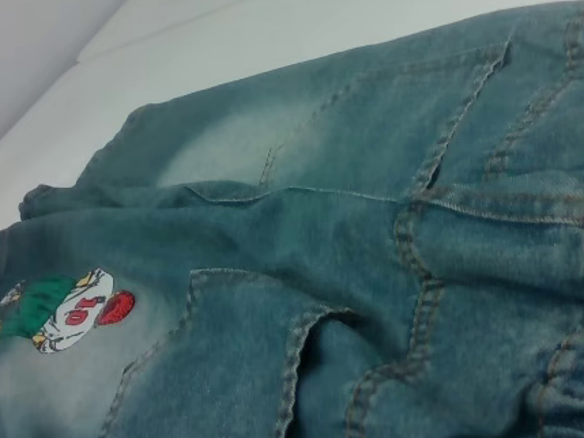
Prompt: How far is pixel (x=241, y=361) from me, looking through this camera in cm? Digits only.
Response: 34.2

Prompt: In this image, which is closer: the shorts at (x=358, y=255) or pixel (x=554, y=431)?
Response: pixel (x=554, y=431)

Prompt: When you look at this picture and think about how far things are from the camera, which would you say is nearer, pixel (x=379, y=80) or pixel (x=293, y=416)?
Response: pixel (x=293, y=416)

